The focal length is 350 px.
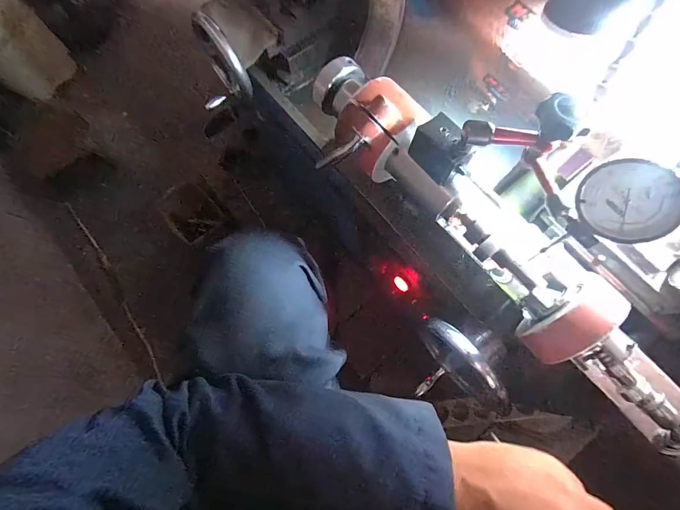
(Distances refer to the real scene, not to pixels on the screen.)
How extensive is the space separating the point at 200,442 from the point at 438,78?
0.493 meters

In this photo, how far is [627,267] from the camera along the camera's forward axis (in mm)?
402

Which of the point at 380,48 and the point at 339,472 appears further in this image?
the point at 380,48

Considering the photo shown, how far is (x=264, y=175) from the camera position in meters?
0.732

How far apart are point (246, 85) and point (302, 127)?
11.2cm

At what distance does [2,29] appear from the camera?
1.100 metres

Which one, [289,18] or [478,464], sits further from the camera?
[289,18]

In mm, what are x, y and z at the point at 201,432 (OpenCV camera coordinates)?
(-107, 137, 269)

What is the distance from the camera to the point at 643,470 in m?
0.517

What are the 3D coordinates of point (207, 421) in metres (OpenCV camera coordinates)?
(-0.105, 0.132, 0.276)

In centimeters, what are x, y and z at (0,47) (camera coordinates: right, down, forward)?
(-106.6, -65.3, 111.0)

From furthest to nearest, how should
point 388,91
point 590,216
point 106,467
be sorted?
1. point 388,91
2. point 590,216
3. point 106,467

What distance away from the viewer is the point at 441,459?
254 mm

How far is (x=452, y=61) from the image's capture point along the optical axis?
43.3 cm

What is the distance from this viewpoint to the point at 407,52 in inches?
18.90

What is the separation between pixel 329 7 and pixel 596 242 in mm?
510

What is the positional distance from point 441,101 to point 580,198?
30.6 cm

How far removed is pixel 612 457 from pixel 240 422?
2.050ft

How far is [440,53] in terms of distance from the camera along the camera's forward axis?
439 mm

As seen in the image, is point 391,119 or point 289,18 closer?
point 391,119

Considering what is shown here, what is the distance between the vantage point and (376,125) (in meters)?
0.301

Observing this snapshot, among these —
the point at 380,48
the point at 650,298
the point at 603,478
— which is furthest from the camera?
the point at 603,478

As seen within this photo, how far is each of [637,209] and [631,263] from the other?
0.245 meters
